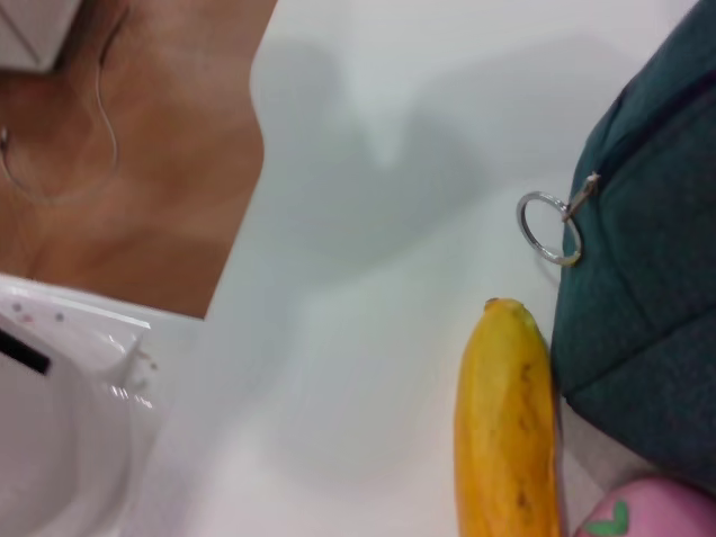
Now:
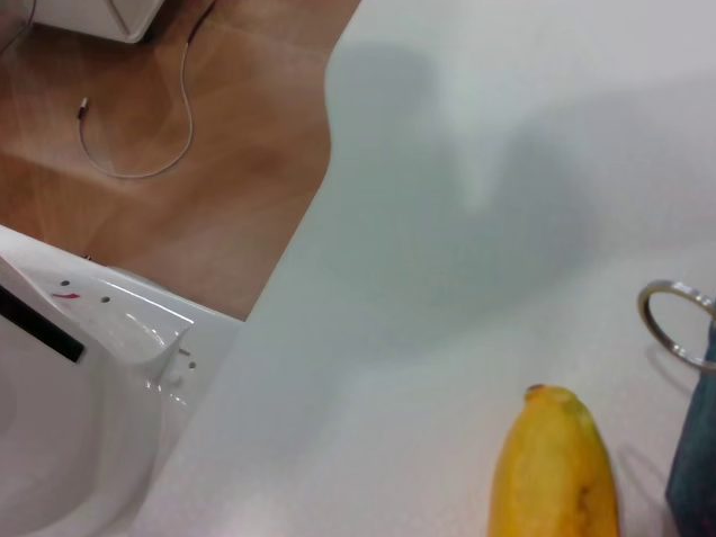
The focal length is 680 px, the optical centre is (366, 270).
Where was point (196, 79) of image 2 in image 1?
[113, 97]
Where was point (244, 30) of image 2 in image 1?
[155, 44]
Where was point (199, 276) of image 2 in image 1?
[144, 288]
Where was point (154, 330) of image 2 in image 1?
[112, 338]
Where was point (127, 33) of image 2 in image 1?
[38, 61]
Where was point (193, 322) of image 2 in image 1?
[148, 327]
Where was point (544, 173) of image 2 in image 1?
[436, 136]
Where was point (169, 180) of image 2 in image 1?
[100, 199]
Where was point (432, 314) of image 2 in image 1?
[362, 257]
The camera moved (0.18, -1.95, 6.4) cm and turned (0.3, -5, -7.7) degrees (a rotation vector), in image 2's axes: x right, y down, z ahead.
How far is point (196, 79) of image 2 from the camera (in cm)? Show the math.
In image 1: (113, 97)
Lens distortion: small
Without the rotation = (113, 97) rotated by (-0.3, 5, 7.7) degrees = (203, 78)
Parallax in x = 203 − 196 = 7 px, too small to triangulate
Depth by eye ≈ 144.6 cm
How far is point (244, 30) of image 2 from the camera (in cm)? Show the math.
In image 1: (155, 44)
Lens distortion: small
Without the rotation = (155, 44) rotated by (-0.3, 5, 7.7) degrees = (250, 31)
Parallax in x = 250 − 244 = 6 px, too small to triangulate
Depth by eye ≈ 148.5 cm
